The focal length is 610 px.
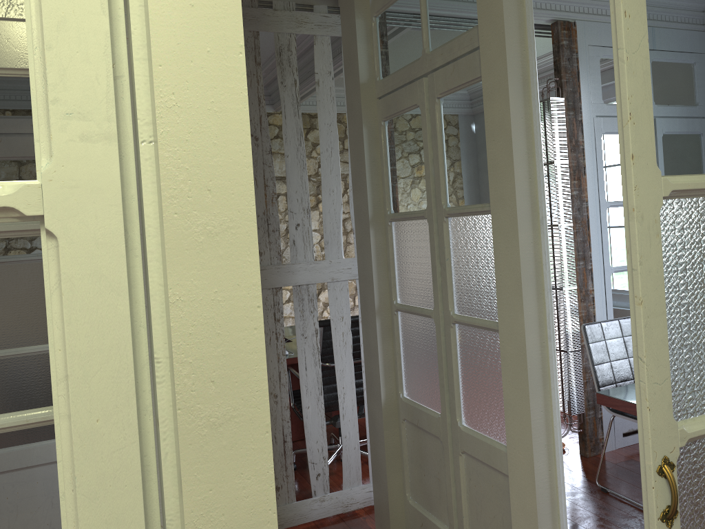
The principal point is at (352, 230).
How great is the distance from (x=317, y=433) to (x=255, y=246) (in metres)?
2.80

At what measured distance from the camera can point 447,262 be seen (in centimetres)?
248

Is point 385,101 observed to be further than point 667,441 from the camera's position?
Yes

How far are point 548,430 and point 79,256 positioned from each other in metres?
1.71

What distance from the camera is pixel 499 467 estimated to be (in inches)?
88.0

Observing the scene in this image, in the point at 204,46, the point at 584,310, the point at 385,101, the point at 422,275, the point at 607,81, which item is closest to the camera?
the point at 204,46

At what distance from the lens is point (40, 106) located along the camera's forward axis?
25.2 inches

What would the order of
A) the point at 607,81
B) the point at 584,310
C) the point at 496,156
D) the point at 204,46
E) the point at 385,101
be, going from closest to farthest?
the point at 204,46 < the point at 496,156 < the point at 385,101 < the point at 584,310 < the point at 607,81

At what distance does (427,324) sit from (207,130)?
2141 mm

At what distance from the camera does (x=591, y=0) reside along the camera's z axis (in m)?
3.95

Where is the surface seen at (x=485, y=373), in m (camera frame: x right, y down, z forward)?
(0.50, 0.54, 2.30)

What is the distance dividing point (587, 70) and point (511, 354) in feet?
8.62

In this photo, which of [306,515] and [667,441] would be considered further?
[306,515]

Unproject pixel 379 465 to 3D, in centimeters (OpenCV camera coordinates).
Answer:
(13, 116, 302)

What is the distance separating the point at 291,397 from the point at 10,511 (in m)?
1.69

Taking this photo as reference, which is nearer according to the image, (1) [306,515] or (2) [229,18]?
(2) [229,18]

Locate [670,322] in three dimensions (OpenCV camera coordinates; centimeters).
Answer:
(56, 16, 107)

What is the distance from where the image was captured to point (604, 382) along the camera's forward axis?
3.44 meters

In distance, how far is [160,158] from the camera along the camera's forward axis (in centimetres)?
64

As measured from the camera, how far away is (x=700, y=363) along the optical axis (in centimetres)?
109

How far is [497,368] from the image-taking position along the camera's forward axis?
7.32 feet

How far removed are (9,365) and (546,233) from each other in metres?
2.34

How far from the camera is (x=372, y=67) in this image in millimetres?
2965
